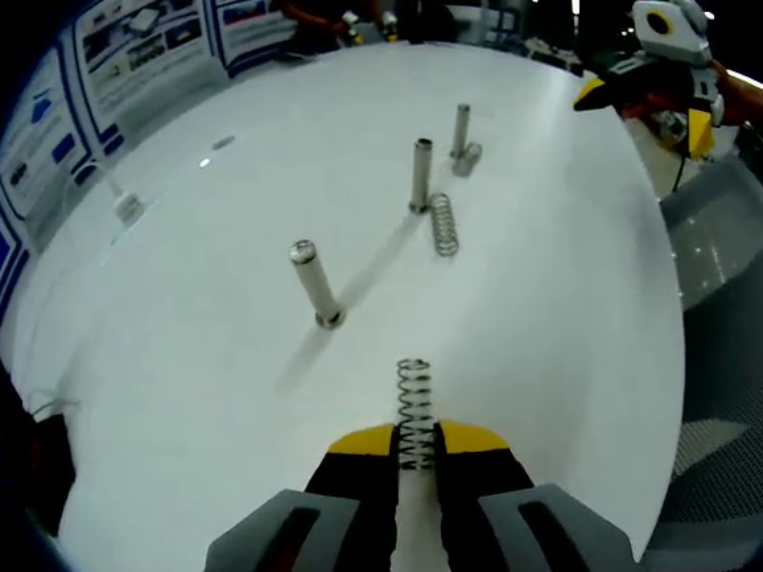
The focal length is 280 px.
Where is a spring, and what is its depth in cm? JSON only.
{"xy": [415, 423], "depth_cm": 12.7}
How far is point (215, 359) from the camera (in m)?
0.139
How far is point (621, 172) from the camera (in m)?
0.288
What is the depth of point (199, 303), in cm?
16.0
